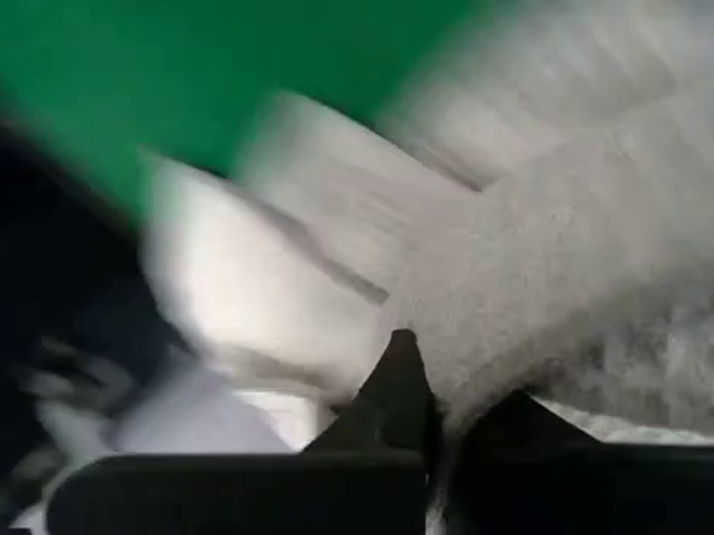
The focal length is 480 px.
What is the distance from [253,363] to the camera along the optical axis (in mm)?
228

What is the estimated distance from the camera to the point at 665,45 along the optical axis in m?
0.104

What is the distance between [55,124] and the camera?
0.736 feet

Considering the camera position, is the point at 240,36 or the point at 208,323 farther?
the point at 208,323

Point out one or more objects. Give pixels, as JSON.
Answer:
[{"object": "light grey towel", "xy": [509, 327]}]

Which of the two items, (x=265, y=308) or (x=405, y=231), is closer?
(x=405, y=231)

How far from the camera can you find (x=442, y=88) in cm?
13.7

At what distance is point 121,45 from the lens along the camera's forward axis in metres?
0.184

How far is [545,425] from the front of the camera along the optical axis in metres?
0.063

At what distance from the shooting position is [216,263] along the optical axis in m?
0.210

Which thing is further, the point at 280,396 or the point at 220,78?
the point at 280,396

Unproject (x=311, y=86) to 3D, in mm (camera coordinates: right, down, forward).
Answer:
(-15, -59, 159)

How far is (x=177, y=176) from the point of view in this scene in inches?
7.94

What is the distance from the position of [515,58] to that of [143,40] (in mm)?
137

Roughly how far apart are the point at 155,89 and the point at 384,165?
9.8 centimetres

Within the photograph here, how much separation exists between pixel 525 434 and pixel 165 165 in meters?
0.189

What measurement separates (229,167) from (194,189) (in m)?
0.019

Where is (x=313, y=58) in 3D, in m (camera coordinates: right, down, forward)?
(-0.014, -0.066, 0.154)
